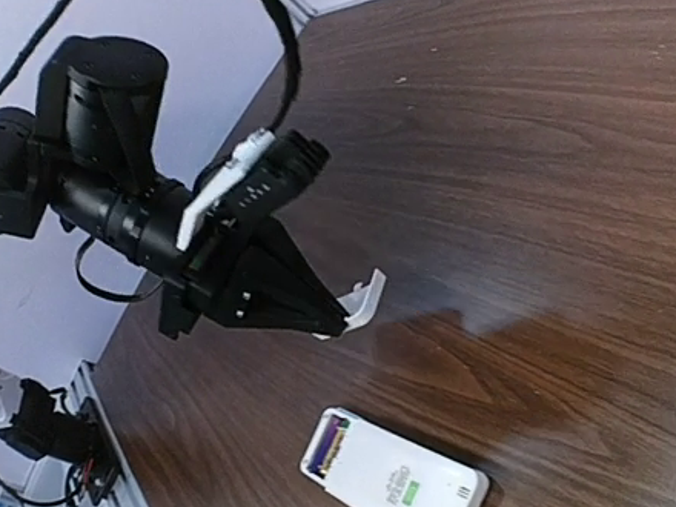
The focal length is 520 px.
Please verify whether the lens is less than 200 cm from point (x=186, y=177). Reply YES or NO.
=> YES.
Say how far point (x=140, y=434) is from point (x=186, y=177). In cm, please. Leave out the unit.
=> 44.1
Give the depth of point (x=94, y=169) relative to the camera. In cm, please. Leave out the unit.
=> 27.3
